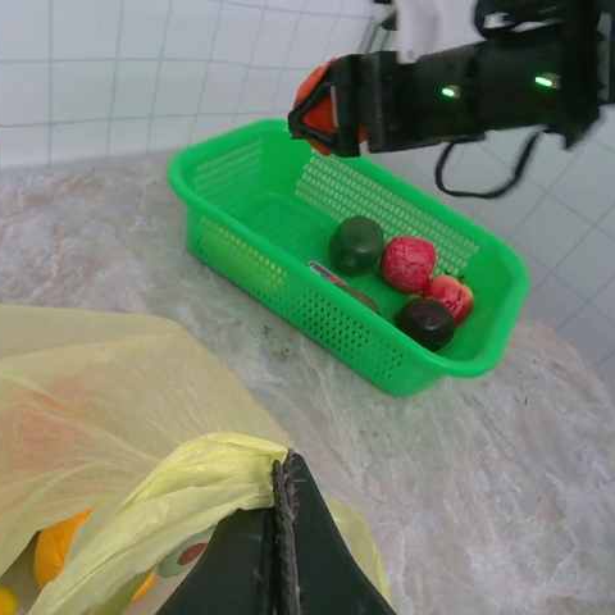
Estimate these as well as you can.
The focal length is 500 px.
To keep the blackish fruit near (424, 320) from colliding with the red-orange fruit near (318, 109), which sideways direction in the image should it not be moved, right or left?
left
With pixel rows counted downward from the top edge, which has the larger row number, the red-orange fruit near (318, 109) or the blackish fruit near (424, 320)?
the blackish fruit
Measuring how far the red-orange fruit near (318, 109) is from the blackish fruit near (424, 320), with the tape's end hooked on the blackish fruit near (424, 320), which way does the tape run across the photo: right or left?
left
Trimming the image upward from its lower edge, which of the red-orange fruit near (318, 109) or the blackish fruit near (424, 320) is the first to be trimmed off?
the blackish fruit
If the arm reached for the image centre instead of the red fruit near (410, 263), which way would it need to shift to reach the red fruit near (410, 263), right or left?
right
